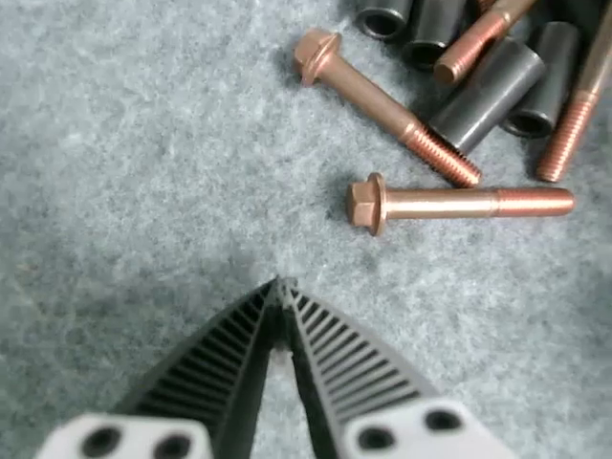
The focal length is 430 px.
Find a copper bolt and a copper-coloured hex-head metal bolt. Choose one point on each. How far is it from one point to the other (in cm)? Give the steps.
Copper bolt: at (566, 139), depth ~ 15.1 cm
Copper-coloured hex-head metal bolt: at (317, 59), depth ~ 15.1 cm
Gap across the image ~ 9.1 cm
Depth gap = 15.1 - 15.1 = 0.0 cm
Straight-line distance = sqrt(gap across the image**2 + depth gap**2) = sqrt(9.1**2 + 0.0**2) = 9.1 cm
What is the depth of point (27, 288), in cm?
15.6
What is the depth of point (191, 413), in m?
0.081
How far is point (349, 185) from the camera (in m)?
0.154
